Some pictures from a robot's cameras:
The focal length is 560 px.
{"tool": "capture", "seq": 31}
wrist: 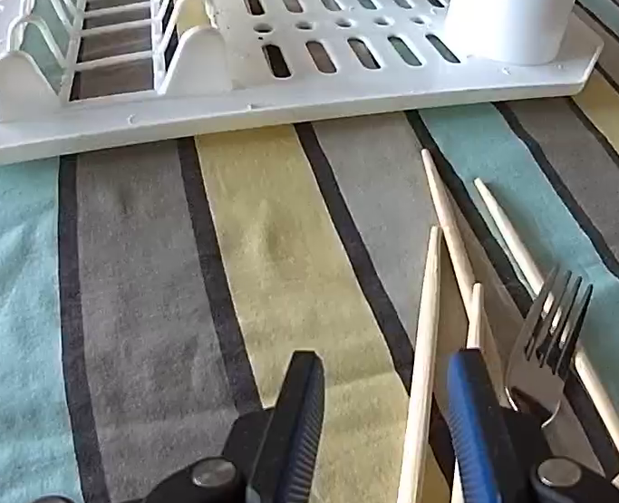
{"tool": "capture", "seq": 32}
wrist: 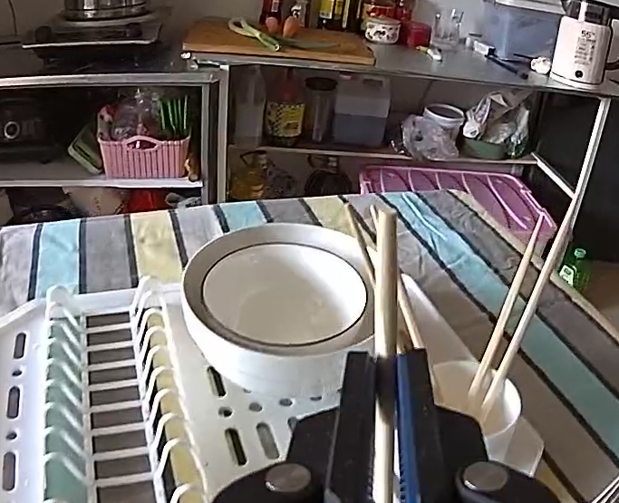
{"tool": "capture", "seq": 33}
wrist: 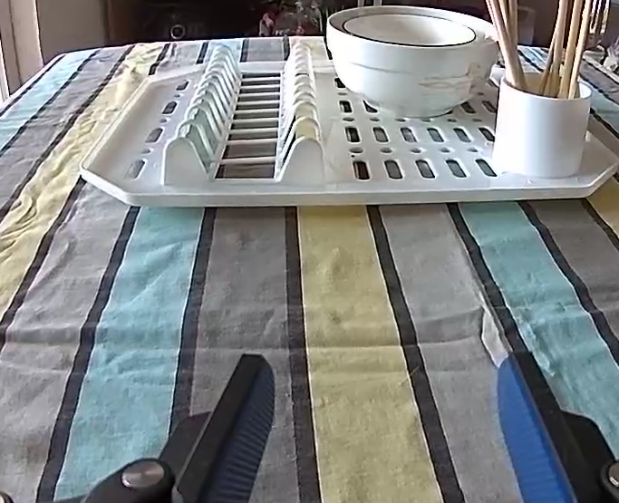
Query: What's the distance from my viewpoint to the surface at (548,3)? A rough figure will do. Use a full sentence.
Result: The distance between the lens and the surface at (548,3) is 152 cm.
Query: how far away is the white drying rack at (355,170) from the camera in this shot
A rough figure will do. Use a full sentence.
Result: The camera sees the white drying rack at (355,170) at a depth of 39 cm.
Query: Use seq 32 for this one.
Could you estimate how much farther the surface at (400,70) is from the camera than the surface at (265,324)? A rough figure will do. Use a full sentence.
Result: The surface at (400,70) is more remote from the camera than the surface at (265,324) by 81 cm.
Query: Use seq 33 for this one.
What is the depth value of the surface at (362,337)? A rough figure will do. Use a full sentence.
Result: In camera coordinates, the surface at (362,337) has a depth of 26 cm.
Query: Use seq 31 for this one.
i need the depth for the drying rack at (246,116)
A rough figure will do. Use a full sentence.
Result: The distance from the camera to the drying rack at (246,116) is 22 cm.
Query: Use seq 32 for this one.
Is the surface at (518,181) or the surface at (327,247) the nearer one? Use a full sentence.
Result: Of the surface at (518,181) and the surface at (327,247), the one in front from the camera's view is the surface at (327,247).
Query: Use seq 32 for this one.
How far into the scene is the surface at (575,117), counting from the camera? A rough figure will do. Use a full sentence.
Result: The depth of the surface at (575,117) is 155 cm.
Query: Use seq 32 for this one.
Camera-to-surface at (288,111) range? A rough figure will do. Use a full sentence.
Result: Looking through the camera, the surface at (288,111) is about 155 cm away.
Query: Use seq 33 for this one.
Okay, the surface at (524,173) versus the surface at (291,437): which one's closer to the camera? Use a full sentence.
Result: Between the surface at (291,437) and the surface at (524,173), the nearer to the camera turns out to be the surface at (291,437).
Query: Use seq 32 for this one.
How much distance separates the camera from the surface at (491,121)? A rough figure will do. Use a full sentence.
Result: The camera sees the surface at (491,121) at a depth of 164 cm.
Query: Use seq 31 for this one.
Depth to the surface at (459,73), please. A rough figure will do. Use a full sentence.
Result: Measured from the camera, the surface at (459,73) is 26 cm away.
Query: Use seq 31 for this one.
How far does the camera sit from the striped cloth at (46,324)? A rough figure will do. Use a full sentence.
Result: Along the camera's viewing axis, the striped cloth at (46,324) is 17 cm out.
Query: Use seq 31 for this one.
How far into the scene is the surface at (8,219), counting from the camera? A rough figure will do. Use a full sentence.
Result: The surface at (8,219) is at a depth of 19 cm.
